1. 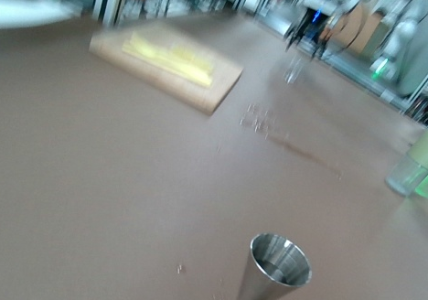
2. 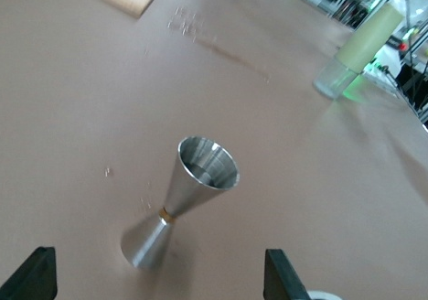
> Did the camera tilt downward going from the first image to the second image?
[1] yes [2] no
1
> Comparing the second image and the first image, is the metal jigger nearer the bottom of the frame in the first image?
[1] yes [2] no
1
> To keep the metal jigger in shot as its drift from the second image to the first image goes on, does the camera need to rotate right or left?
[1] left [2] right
2
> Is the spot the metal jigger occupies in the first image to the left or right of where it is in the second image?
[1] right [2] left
1
